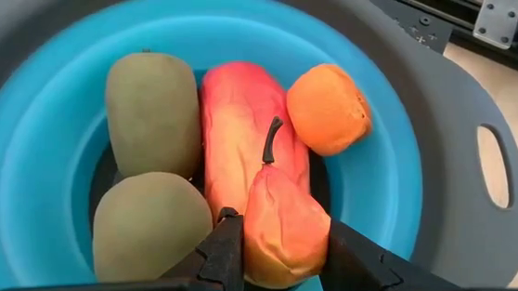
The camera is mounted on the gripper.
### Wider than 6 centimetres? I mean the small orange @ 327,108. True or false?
False

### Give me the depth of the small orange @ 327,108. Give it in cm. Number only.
13.1

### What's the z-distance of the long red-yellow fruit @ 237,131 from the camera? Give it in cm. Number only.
13.7

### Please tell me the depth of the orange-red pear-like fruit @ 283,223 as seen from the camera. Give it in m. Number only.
0.086

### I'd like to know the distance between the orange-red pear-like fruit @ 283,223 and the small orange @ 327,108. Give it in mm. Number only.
66

